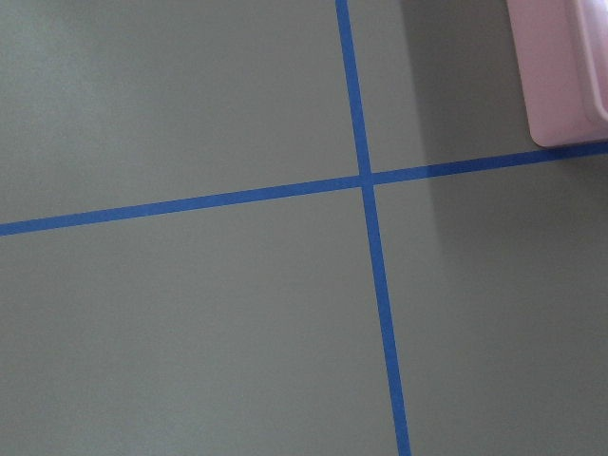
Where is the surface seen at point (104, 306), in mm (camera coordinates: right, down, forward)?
(-167, 63, 369)

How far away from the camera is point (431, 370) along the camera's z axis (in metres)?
0.357

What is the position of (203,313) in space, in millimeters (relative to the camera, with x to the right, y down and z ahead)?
(-83, 69, 366)

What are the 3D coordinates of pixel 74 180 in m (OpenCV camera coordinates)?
(-0.195, -0.042, 0.375)

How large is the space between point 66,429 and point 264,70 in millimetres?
343

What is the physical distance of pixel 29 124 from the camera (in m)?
0.378

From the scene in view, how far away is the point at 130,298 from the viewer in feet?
1.209

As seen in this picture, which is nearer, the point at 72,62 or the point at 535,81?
the point at 535,81

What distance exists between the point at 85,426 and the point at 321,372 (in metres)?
0.202

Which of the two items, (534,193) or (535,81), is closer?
(535,81)

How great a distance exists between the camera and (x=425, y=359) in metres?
0.358

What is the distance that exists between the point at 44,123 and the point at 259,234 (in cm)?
20.9

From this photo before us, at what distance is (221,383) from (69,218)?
0.189 metres

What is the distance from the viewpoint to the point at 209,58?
1.228 feet

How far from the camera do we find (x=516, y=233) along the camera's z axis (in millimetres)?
359

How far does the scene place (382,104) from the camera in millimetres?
367

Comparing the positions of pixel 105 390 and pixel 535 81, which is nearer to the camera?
pixel 535 81

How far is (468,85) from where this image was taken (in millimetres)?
365

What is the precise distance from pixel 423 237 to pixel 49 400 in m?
0.338

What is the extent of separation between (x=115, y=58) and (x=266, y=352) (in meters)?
0.280

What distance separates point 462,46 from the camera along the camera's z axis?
36.6 cm
